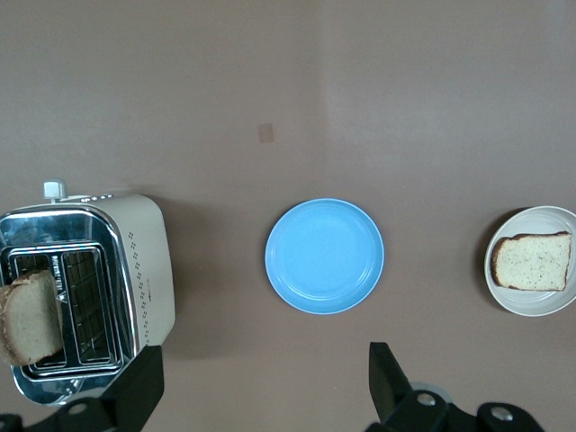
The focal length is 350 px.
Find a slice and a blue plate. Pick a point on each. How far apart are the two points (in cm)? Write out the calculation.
Slice: at (528, 261), depth ≈ 60.4 cm
Blue plate: at (325, 247), depth ≈ 59.2 cm
Difference across the image ≈ 35.8 cm
Depth difference = 60.4 - 59.2 = 1.2 cm
Total distance = √(difference across the image² + depth difference²) = √(35.8² + 1.2²) = 35.8 cm
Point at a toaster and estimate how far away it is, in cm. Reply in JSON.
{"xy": [101, 245], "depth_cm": 39.9}
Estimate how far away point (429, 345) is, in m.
0.638
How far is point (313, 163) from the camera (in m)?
0.578
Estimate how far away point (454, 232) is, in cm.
60.9
